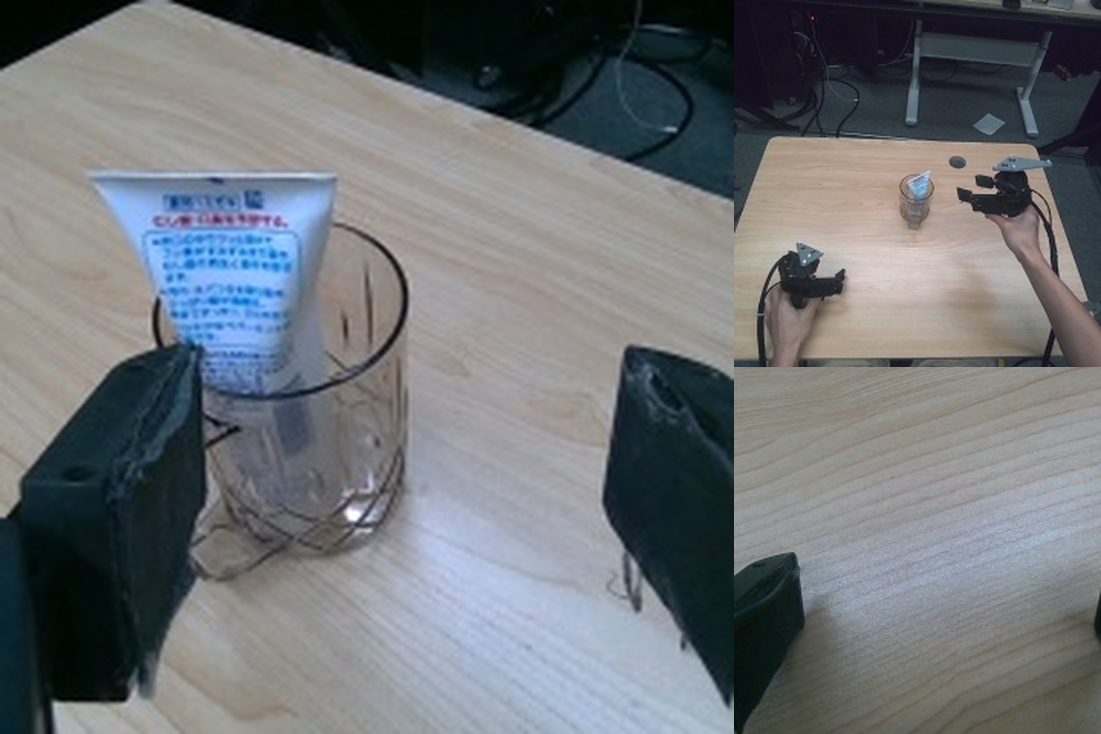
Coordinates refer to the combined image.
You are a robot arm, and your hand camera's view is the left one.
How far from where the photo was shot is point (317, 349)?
0.229m

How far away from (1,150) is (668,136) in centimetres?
137.0

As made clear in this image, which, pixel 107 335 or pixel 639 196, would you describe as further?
pixel 639 196

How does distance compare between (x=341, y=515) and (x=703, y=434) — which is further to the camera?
(x=341, y=515)

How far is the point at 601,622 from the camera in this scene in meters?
0.263

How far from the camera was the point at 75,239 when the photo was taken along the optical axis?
0.419m

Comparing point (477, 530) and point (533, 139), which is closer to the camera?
point (477, 530)

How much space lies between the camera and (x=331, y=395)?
21.0 centimetres

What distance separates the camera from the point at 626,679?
0.818 ft

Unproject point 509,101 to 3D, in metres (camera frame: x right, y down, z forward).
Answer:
(0.298, -0.560, 1.635)

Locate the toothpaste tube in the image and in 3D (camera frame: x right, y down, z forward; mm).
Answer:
[228, 271], at (-35, -24, 196)

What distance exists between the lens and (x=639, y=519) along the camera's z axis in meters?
0.093

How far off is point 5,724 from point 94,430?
1.35 inches

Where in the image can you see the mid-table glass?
(296, 416)

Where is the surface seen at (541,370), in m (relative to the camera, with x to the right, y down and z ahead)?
(0.075, 0.002, 0.336)

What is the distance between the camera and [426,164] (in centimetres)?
44.1

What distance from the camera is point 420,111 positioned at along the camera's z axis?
0.479m

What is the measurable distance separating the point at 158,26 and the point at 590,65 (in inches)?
54.23

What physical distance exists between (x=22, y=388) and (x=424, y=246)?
0.205 m
